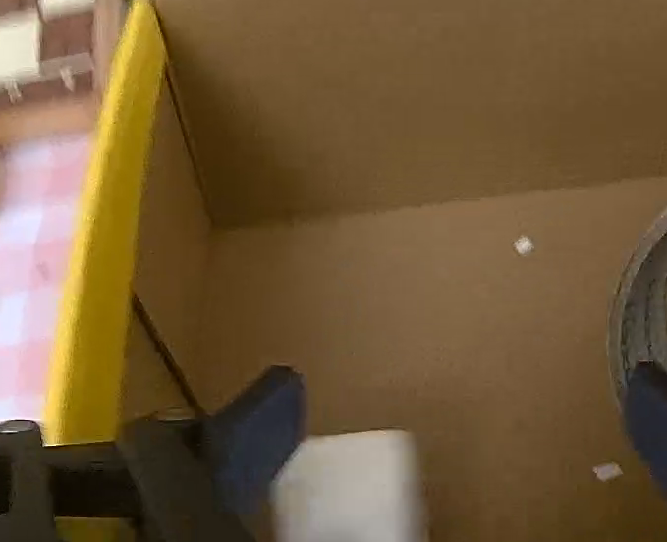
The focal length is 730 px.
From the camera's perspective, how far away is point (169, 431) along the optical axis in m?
0.100

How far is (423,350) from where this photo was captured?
267 millimetres

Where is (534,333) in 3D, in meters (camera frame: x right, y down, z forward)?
(0.074, 0.024, 0.266)

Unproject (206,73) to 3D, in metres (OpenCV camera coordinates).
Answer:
(-0.045, -0.067, 0.244)

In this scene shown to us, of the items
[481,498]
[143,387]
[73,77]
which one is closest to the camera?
[143,387]

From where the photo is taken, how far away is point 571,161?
288 millimetres

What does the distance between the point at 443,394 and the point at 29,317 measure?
176mm

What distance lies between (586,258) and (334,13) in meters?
0.139

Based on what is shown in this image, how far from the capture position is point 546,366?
0.256 meters

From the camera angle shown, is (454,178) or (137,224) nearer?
(137,224)

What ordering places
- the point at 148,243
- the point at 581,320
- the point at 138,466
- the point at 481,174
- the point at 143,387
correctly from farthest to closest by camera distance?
the point at 481,174, the point at 581,320, the point at 148,243, the point at 143,387, the point at 138,466

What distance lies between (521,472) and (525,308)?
0.067 m

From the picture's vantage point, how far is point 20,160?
1.166 ft

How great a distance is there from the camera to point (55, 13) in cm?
32.5

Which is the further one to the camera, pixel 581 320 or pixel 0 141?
pixel 0 141

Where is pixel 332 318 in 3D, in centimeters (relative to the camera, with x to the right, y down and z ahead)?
(-0.1, 1.8, 28.0)

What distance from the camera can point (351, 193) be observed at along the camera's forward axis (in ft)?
0.971

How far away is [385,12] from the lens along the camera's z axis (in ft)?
0.752

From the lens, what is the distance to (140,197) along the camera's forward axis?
20.2cm

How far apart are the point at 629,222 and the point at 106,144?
0.693ft

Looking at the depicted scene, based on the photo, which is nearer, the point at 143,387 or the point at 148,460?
the point at 148,460

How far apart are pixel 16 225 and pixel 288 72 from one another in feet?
0.551

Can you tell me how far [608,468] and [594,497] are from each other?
0.46 inches
